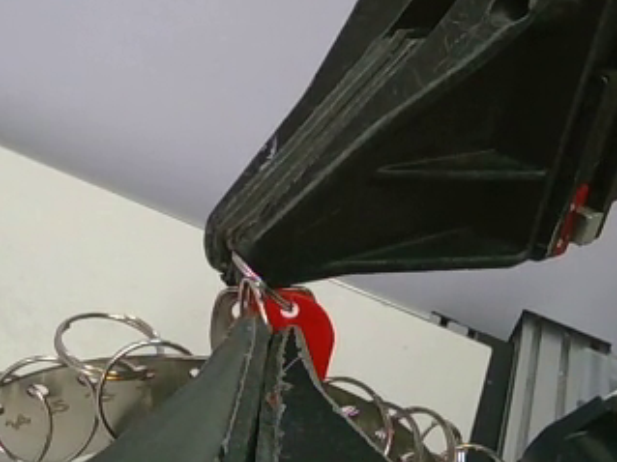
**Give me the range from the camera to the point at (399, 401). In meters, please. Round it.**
Roughly 0.64 meters.

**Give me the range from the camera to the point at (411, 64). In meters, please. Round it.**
Roughly 0.16 meters.

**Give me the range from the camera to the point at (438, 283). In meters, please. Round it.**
Roughly 0.79 meters.

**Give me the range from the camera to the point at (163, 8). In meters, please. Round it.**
Roughly 0.75 meters.

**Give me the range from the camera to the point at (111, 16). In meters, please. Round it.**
Roughly 0.77 meters.

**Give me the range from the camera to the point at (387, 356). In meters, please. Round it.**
Roughly 0.69 meters.

